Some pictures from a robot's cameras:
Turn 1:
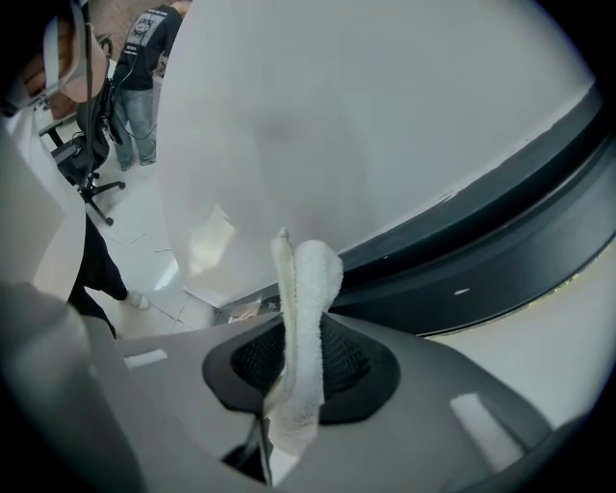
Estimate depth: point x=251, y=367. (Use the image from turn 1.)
6.2 cm

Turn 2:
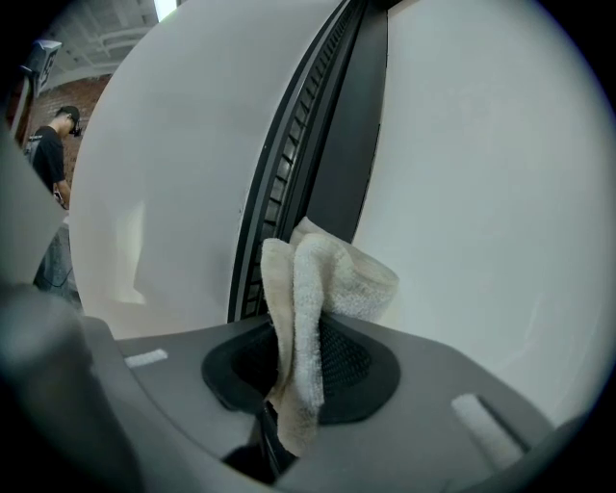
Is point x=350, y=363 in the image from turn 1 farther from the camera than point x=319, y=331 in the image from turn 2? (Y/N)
N

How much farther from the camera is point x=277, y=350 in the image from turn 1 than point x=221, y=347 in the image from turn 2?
3.9 cm

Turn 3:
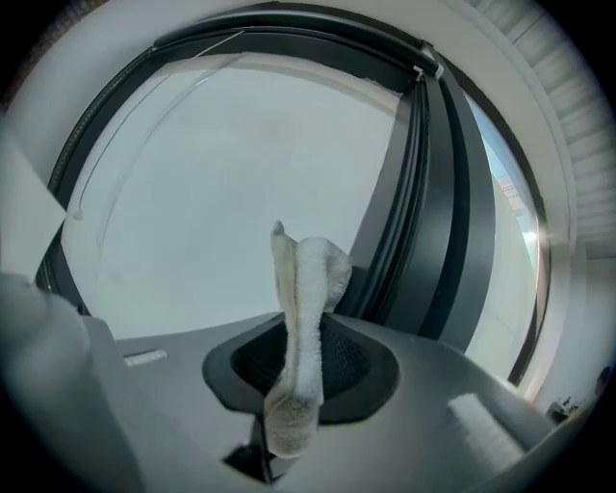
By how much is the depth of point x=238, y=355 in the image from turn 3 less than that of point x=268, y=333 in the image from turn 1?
2.6 cm

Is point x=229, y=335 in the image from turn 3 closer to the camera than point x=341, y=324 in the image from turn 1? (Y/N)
Y

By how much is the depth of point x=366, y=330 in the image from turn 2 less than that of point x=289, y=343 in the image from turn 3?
2.1 cm

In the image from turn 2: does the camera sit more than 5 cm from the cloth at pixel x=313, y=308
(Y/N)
Y

